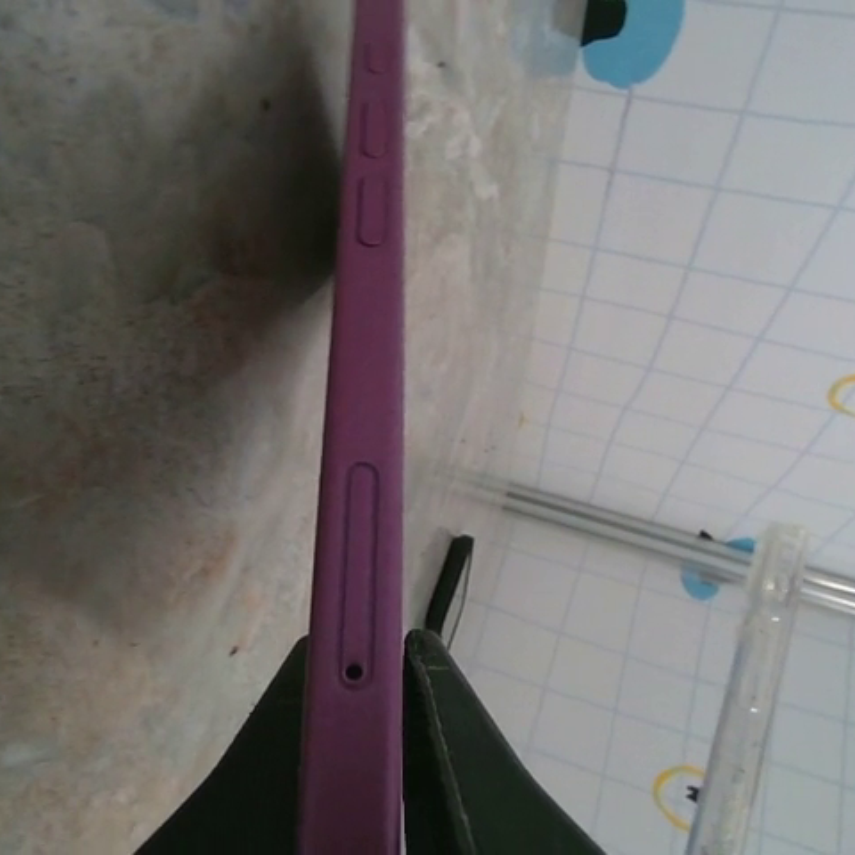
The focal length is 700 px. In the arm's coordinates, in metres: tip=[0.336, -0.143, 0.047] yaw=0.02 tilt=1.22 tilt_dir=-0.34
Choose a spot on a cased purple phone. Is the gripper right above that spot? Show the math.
Cased purple phone: at (351, 720)
Where the gripper would land: (118, 578)
Error right in the picture: about -0.017 m (as if seen from straight overhead; perspective puts the point's pixel right of the landing spot)
Error up in the picture: about 0.028 m (as if seen from straight overhead; perspective puts the point's pixel below the landing spot)
Picture right, in the arm's axes = (cos(yaw), sin(yaw)) = (cos(0.02), sin(0.02)) = (1.000, 0.020)
Picture up, in the arm's axes = (-sin(yaw), cos(yaw)) = (-0.020, 1.000)
Move = error right * picture right + error up * picture up = -0.017 * (1.000, 0.020) + 0.028 * (-0.020, 1.000) = (-0.018, 0.028) m
Target = tip + move = (0.336, -0.143) + (-0.018, 0.028) = (0.318, -0.115) m
Length of the move = sqrt((-0.018)^2 + 0.028^2) = 0.033 m
Lined up (within 0.02 m)? 0.033 >= 0.02, so no
